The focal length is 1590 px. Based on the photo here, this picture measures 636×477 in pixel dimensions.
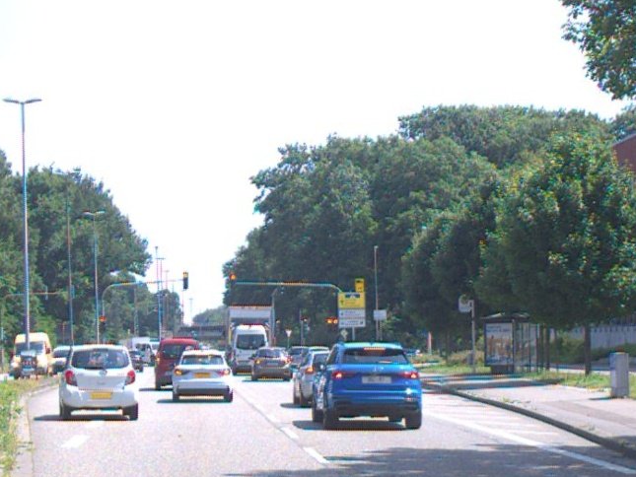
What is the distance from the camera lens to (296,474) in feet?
61.6

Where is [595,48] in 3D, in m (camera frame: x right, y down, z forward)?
(4.05, -2.64, 23.77)

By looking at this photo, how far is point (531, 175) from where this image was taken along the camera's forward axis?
63.0m

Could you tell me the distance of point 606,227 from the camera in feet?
178

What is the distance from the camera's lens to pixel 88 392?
3229 centimetres

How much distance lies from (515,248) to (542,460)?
3408 centimetres

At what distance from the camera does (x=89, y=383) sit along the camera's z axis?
32333mm

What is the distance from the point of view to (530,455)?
74.4 ft

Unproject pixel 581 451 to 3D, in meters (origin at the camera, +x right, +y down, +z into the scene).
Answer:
(3.88, 3.01, 23.60)

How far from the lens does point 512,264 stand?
55.7 m

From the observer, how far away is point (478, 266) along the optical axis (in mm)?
69702

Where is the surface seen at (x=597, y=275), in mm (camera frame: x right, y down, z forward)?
(9380, 1204, 54254)

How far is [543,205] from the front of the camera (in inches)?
2127
